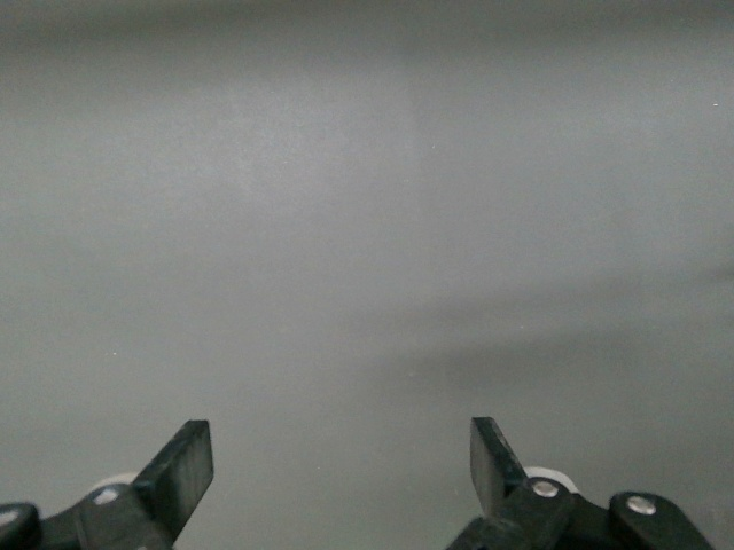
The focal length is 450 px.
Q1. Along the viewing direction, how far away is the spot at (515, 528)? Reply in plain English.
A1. The spot at (515, 528) sits 8.6 centimetres from the camera.

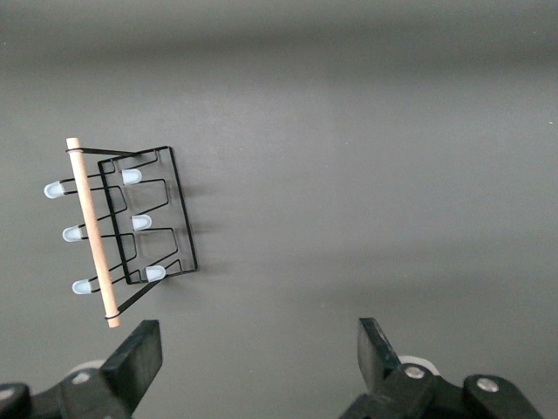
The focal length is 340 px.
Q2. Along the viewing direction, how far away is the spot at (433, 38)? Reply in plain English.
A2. The spot at (433, 38) sits 55.9 centimetres from the camera.

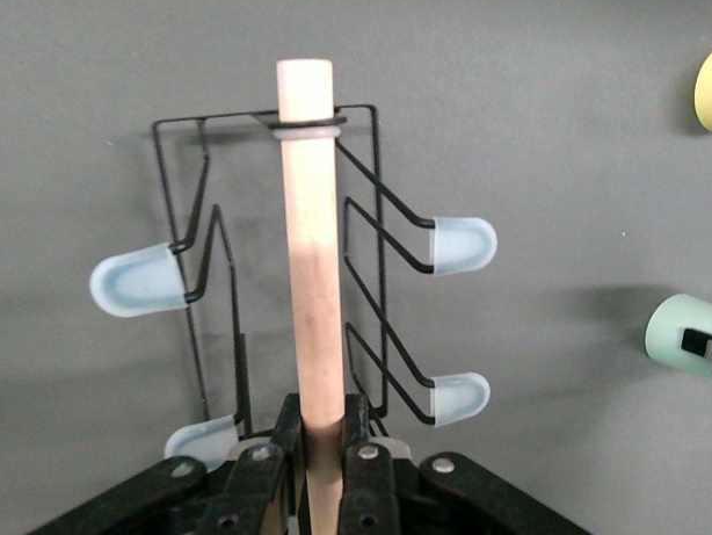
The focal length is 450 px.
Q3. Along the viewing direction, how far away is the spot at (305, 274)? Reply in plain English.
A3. The spot at (305, 274) sits 12.4 centimetres from the camera.

